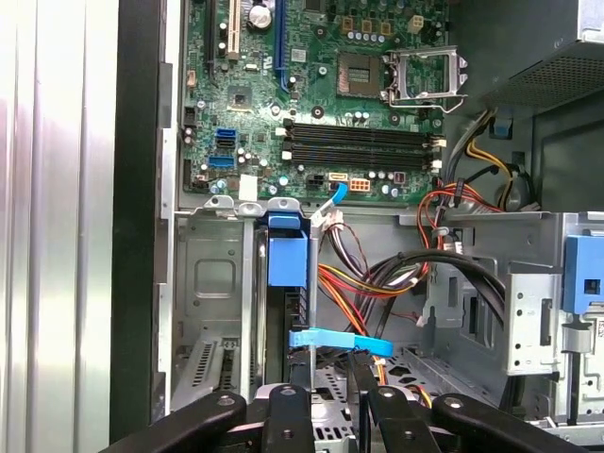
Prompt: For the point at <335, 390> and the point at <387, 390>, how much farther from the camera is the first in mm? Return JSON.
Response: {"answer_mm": 171}

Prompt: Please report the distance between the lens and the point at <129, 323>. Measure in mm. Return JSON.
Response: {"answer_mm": 178}

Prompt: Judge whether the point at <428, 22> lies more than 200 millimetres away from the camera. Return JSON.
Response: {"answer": true}

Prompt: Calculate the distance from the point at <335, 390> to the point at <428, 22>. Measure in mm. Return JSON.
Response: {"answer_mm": 350}

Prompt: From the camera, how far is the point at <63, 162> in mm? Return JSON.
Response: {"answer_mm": 336}

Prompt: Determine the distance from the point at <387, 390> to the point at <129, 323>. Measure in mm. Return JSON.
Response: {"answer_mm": 125}

